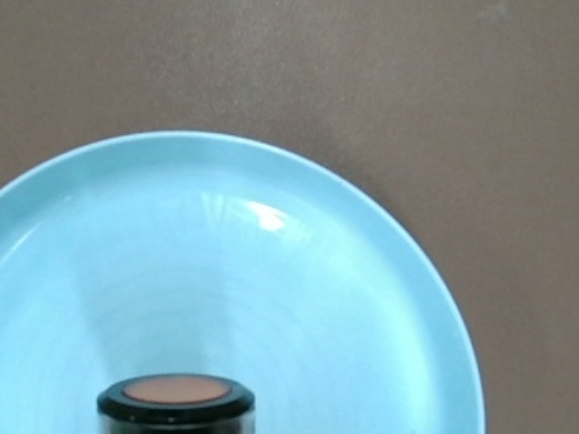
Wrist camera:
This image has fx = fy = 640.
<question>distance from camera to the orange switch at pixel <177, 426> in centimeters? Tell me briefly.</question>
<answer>Depth: 12.4 centimetres.</answer>
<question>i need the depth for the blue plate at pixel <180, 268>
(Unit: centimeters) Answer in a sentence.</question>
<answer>It's roughly 20.8 centimetres from the lens.</answer>
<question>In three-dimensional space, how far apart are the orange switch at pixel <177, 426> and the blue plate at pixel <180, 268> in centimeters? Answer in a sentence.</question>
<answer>That's roughly 8.8 centimetres.</answer>
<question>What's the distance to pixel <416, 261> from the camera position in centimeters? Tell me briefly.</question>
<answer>20.1 centimetres from the camera.</answer>
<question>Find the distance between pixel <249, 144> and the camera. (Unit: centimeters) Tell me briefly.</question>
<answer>Looks like 20.1 centimetres.</answer>
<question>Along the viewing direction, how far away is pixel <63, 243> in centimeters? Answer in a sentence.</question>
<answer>Its depth is about 20.4 centimetres.</answer>
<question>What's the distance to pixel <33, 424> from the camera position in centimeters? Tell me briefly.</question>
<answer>About 20.2 centimetres.</answer>
